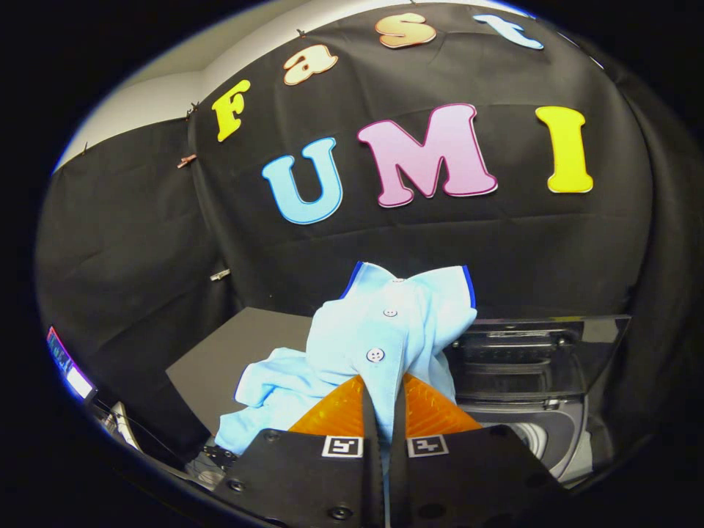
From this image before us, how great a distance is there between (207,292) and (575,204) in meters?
1.590

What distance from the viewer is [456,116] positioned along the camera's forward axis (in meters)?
0.485

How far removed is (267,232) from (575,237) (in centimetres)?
113.3

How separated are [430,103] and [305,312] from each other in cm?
109.7

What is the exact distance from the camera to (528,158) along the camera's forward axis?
45.1 centimetres

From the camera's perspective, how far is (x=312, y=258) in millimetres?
940

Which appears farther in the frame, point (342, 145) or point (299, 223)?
point (299, 223)

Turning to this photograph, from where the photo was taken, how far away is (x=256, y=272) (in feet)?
3.787

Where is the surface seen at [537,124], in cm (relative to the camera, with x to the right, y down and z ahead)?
(46.8, -44.7, 38.4)

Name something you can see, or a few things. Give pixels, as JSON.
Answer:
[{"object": "pale blue buttoned shirt", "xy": [380, 341]}, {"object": "washing machine", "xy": [535, 381]}]

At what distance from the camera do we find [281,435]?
64mm

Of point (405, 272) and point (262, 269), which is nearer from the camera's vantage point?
point (405, 272)

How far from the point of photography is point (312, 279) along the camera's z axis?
0.997m

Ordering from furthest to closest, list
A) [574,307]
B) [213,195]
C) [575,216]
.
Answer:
[213,195], [574,307], [575,216]

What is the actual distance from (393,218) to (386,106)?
15.91 inches

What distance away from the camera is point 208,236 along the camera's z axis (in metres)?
1.117

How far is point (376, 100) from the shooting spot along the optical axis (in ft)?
1.809

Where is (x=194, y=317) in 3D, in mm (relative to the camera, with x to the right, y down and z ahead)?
(-847, 302, 1046)
